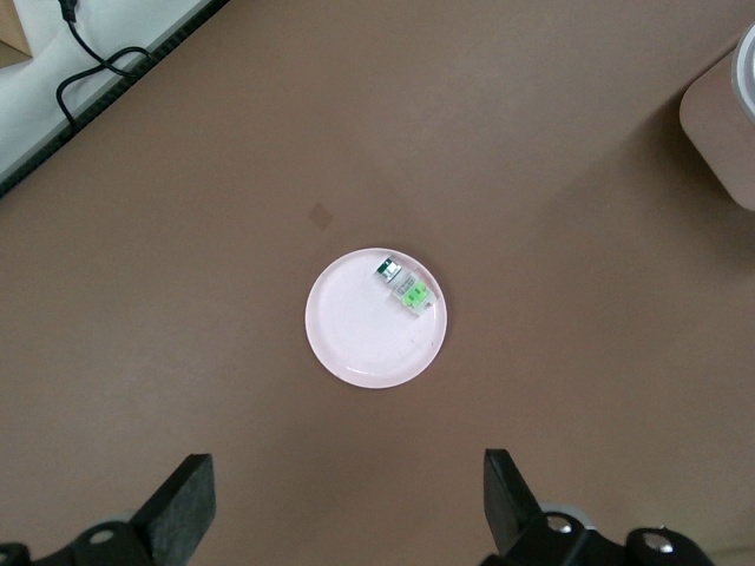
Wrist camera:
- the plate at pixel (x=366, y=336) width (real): 18.5 cm
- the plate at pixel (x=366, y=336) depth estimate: 61.2 cm
